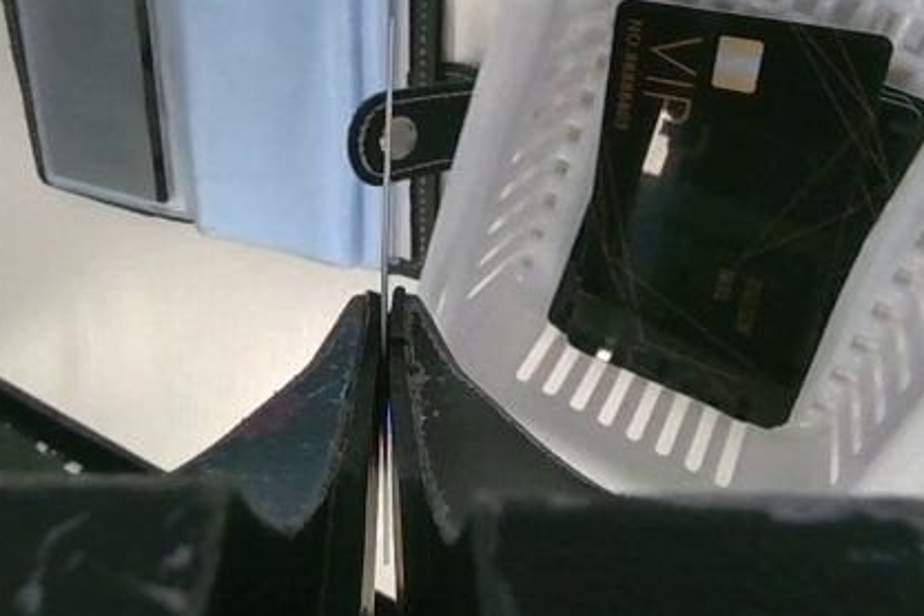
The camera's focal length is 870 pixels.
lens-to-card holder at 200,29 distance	245 millimeters
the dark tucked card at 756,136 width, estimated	57 millimeters
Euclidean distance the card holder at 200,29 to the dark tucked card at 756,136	150 millimeters
